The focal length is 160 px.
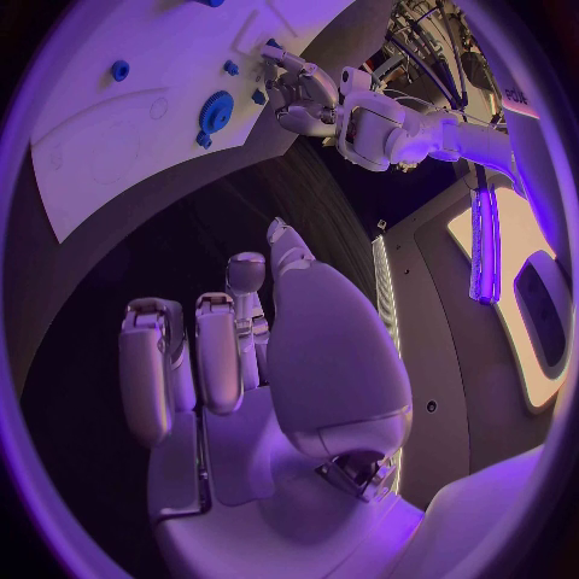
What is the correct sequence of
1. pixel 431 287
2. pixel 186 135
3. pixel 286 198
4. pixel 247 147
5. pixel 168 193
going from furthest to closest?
pixel 431 287 > pixel 286 198 > pixel 247 147 > pixel 168 193 > pixel 186 135

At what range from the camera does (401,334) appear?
1409 millimetres

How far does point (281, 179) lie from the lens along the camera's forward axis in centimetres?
111.1

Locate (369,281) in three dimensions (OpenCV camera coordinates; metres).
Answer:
(1.093, -0.086, 1.919)

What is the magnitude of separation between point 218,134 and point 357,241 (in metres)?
2.206

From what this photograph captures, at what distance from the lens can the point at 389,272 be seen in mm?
2050

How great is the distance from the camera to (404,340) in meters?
1.339

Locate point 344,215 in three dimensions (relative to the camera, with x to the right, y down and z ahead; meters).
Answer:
(0.816, -0.815, 2.041)

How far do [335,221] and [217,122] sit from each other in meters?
1.713

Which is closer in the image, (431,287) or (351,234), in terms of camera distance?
(431,287)

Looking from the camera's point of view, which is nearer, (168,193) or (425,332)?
(168,193)

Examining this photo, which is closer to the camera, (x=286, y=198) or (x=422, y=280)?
(x=286, y=198)

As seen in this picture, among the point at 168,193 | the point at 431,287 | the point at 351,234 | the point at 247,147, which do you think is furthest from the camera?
the point at 351,234

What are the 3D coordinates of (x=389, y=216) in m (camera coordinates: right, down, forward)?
(1.911, -1.076, 2.501)

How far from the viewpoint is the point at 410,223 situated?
2.178 metres

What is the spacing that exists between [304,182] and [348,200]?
1.596 m

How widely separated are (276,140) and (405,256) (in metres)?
2.262

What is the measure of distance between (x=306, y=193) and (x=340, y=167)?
5.259 ft

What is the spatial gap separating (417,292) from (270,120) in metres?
1.978

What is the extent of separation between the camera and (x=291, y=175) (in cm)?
126.4

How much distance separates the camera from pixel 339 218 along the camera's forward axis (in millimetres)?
1833

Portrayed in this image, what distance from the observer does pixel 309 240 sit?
1.122 meters

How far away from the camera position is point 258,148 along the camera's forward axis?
1.477 ft
